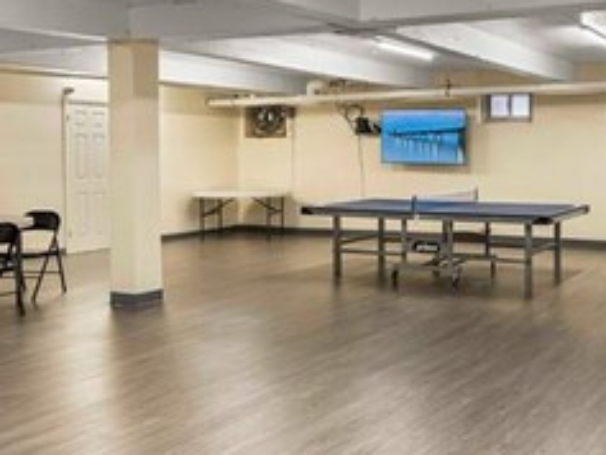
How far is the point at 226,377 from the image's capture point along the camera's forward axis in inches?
214

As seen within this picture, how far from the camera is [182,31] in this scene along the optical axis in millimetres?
7488

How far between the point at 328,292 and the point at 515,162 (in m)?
4.95

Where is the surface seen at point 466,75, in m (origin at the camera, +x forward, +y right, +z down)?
(12.37, 2.66, -2.48)

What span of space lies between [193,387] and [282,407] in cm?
76

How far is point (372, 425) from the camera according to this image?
4343 mm

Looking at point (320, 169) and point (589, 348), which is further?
point (320, 169)

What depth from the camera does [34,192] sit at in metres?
12.1

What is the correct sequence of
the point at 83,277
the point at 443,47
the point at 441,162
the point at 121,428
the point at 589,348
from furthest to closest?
the point at 441,162
the point at 83,277
the point at 443,47
the point at 589,348
the point at 121,428

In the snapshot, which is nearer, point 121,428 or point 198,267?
point 121,428

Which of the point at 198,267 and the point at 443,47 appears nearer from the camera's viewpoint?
the point at 443,47

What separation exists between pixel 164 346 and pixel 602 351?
10.8ft

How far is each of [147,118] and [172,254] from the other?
14.6 feet

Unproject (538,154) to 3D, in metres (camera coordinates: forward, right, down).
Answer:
(11.79, 3.68, -1.13)

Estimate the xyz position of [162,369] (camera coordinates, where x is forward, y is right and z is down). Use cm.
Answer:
(573, -89, 93)

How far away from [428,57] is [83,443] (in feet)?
23.7

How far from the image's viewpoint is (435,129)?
12.4 m

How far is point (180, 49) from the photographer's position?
30.7 feet

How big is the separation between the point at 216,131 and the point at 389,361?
385 inches

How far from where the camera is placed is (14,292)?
9.20 meters

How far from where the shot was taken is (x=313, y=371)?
17.9ft

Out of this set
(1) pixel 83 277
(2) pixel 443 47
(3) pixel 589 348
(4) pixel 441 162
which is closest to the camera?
(3) pixel 589 348

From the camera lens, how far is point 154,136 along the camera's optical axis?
8.06 metres
